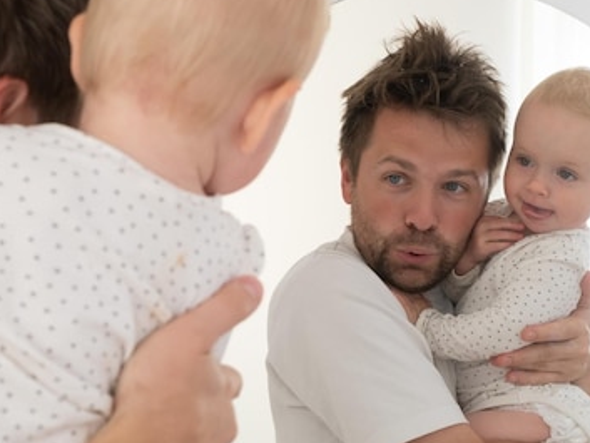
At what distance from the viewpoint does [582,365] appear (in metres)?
1.45

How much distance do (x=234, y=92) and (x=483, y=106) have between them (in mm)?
589

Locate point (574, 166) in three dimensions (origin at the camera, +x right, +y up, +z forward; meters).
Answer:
(0.34, 0.07, 1.45)

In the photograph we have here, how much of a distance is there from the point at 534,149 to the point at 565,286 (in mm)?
171

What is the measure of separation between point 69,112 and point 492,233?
0.58 m

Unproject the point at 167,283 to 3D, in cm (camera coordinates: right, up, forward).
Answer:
(-10, -5, 96)

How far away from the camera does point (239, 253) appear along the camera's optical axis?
103 cm

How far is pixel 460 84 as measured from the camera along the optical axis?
148cm

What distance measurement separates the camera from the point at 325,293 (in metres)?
1.52

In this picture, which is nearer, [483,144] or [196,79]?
[196,79]

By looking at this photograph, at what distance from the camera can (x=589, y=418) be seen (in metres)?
1.46

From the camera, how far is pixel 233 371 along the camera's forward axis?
1067mm

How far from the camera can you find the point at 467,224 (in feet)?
4.82

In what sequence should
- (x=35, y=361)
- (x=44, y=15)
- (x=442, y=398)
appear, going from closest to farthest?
(x=35, y=361) < (x=44, y=15) < (x=442, y=398)

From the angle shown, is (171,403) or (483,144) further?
(483,144)

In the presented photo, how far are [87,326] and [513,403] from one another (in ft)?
2.31

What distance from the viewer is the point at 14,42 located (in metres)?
1.10

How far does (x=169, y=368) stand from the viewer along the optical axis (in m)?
0.94

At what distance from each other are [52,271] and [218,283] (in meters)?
0.17

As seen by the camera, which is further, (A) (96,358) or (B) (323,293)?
(B) (323,293)

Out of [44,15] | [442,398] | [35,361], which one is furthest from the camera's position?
[442,398]

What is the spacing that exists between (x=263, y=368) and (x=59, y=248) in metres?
0.70

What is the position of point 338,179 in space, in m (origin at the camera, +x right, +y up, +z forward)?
(0.06, 0.05, 1.53)
